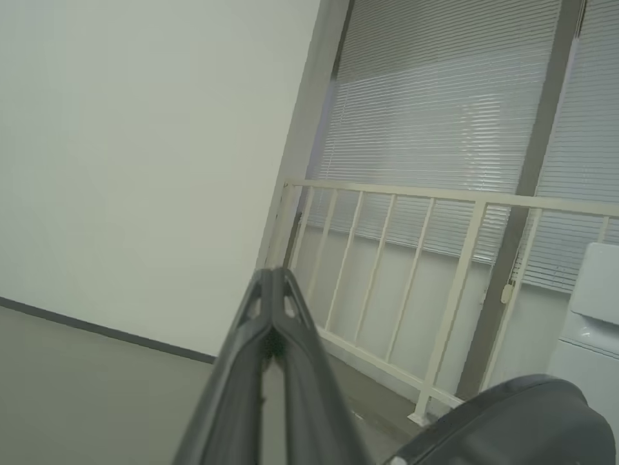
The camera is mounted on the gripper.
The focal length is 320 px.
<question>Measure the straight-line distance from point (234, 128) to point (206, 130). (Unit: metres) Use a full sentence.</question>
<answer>The real-world distance between point (234, 128) and point (206, 130) is approximately 0.12 m.</answer>
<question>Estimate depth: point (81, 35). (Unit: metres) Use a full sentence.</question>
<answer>Point (81, 35) sits 1.15 m from the camera.</answer>
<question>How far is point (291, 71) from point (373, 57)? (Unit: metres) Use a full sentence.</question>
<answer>From point (291, 71) to point (373, 57) it is 0.55 m.</answer>
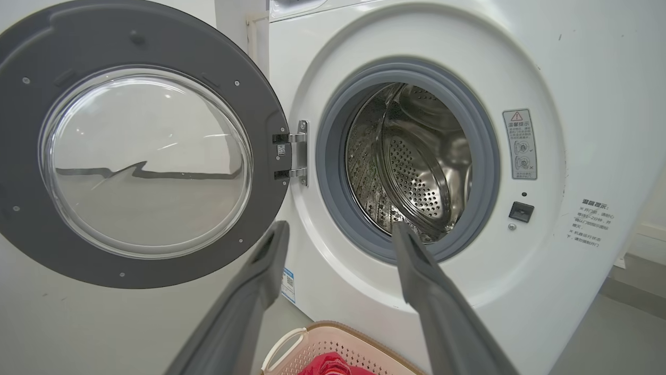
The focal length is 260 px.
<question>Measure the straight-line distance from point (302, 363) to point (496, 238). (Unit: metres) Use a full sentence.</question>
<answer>The real-world distance between point (302, 363) and point (496, 238) is approximately 0.41 m.</answer>
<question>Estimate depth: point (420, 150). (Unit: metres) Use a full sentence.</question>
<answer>Point (420, 150) sits 0.71 m from the camera.</answer>
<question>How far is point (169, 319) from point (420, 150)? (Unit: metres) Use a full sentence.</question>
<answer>From point (169, 319) to point (420, 150) it is 0.79 m.</answer>
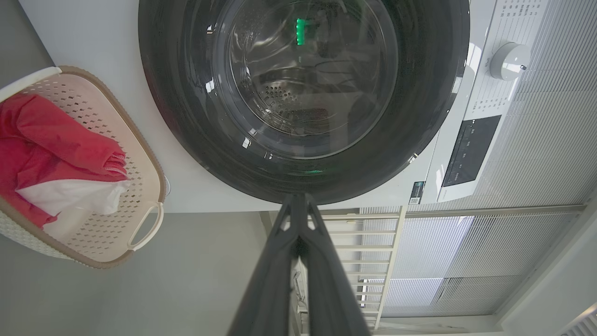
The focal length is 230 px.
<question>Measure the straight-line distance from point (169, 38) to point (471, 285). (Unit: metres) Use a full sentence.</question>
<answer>The real-world distance between point (169, 38) and point (471, 285) is approximately 2.27 m.</answer>
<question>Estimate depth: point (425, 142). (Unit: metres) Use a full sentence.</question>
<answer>Point (425, 142) sits 0.37 m from the camera.</answer>
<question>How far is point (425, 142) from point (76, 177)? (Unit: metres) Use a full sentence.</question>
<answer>From point (425, 142) to point (76, 177) it is 0.52 m.</answer>
